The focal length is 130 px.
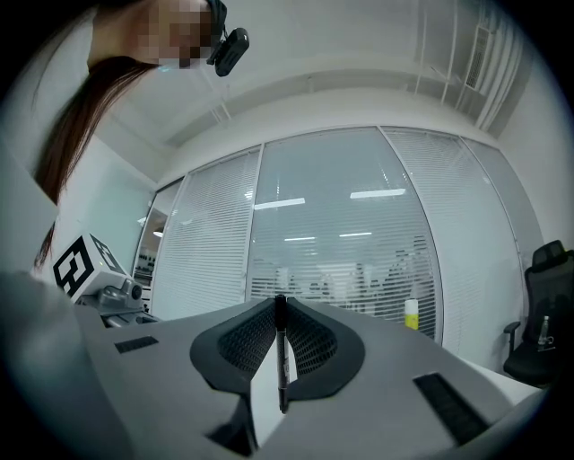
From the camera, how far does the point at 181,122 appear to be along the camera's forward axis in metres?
1.497

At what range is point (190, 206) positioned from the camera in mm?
1151

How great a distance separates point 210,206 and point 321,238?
936mm

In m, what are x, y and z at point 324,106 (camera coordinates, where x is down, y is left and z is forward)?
(-1.364, -0.421, 1.173)

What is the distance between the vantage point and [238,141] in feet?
4.219

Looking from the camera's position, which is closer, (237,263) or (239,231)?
(237,263)

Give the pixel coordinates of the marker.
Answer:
(282,352)

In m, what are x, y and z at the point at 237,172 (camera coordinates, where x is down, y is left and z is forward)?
(-0.513, 0.441, 1.126)

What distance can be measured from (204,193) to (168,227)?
54.6 cm

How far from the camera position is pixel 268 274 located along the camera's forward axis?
0.714m

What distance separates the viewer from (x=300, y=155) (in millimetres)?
983

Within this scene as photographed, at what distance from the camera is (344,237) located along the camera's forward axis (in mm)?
673

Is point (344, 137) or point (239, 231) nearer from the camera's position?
point (239, 231)

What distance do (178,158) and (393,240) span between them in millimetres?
2873

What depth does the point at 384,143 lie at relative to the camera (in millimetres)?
817

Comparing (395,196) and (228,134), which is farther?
(228,134)

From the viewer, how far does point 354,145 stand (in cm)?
88.2

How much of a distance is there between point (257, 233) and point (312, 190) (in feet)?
1.442
